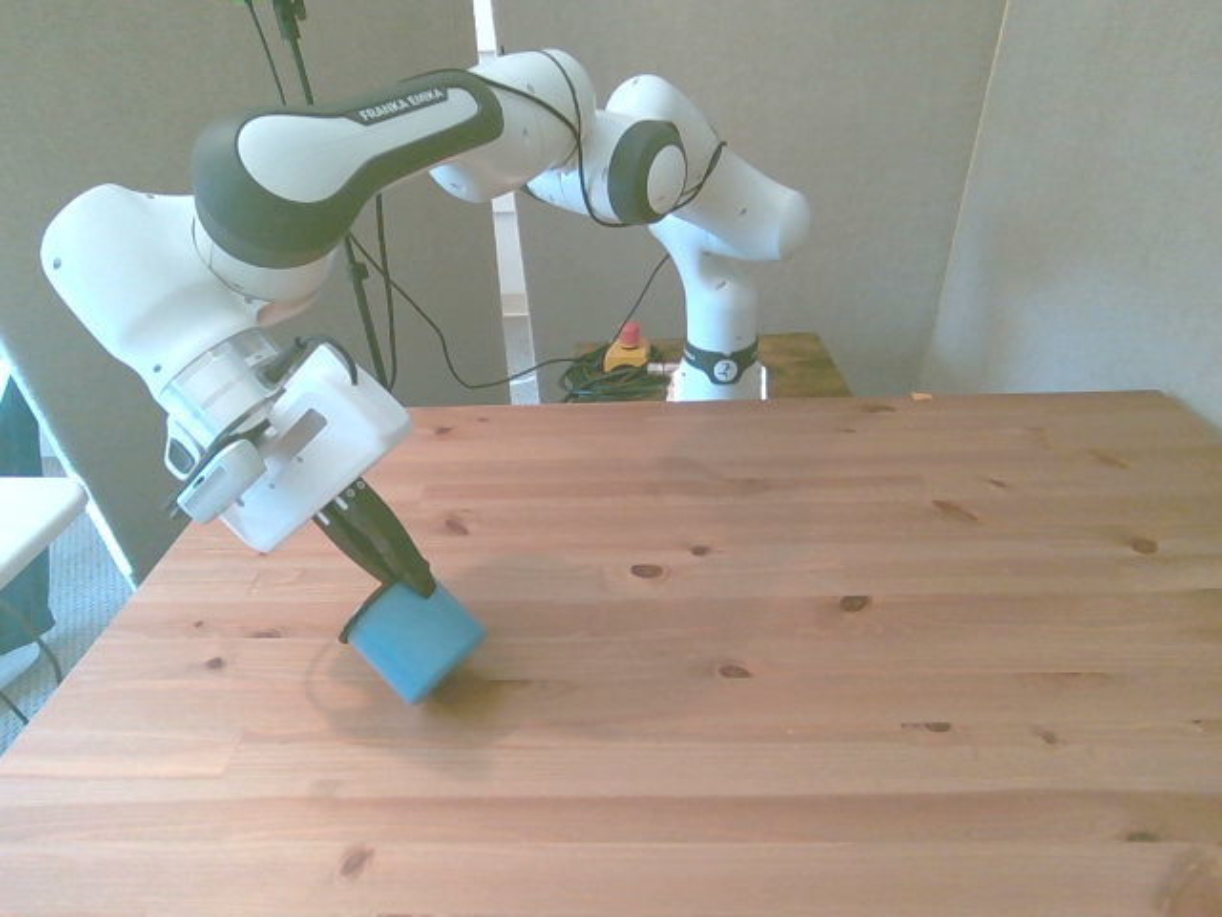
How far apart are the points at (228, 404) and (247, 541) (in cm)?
14.2
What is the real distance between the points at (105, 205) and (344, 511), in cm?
24.6
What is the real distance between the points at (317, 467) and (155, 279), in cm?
15.4
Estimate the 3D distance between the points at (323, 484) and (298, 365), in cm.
8.4
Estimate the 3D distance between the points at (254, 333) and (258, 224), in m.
0.086
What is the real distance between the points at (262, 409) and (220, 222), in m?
0.123
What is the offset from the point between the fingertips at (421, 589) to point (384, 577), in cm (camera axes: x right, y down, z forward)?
-2.5, -1.0, -1.0
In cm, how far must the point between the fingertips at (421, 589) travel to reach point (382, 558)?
4.0
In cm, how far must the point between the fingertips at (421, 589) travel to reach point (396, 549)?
4.1
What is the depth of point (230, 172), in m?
0.442
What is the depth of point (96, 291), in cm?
46.6
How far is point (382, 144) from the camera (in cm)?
51.1
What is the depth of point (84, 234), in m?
0.464
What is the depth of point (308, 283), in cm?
53.4
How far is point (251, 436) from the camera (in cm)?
50.3
